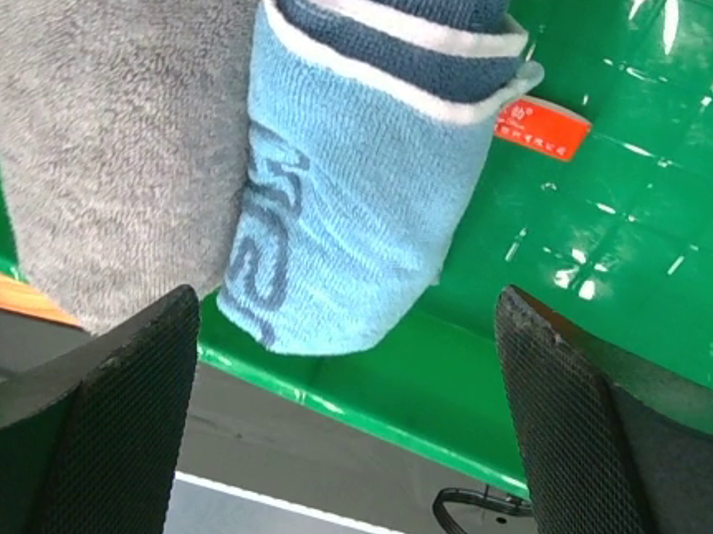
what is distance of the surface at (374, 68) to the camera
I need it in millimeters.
141
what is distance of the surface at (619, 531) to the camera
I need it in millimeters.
85
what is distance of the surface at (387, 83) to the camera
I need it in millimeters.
142
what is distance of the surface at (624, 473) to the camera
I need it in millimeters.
83
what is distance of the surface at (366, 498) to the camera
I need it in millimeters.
397
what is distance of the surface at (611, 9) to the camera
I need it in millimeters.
188
